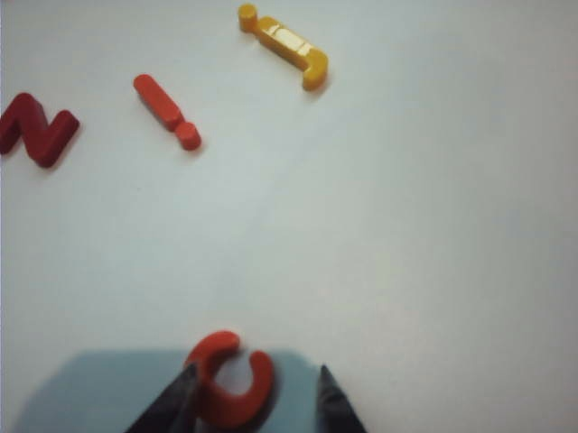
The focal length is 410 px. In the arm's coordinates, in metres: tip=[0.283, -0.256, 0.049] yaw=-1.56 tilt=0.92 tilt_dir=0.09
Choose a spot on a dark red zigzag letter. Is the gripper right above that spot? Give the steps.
Dark red zigzag letter: at (23, 119)
Spot straight below the gripper: (265, 383)
Error right in the picture ~ -0.083 m
Error up in the picture ~ 0.079 m
Picture right, in the arm's axes = (cos(yaw), sin(yaw)) = (cos(-1.56), sin(-1.56)) = (0.011, -1.000)
Picture up, in the arm's axes = (-sin(yaw), cos(yaw)) = (1.000, 0.011)
Move = error right * picture right + error up * picture up = -0.083 * (0.011, -1.000) + 0.079 * (1.000, 0.011) = (0.078, 0.084) m
Target = tip + move = (0.283, -0.256) + (0.078, 0.084) = (0.361, -0.172) m
Distance to move = sqrt(0.078**2 + 0.084**2) = 0.115 m
Lined up (within 0.02 m)? 0.115 >= 0.02, so no
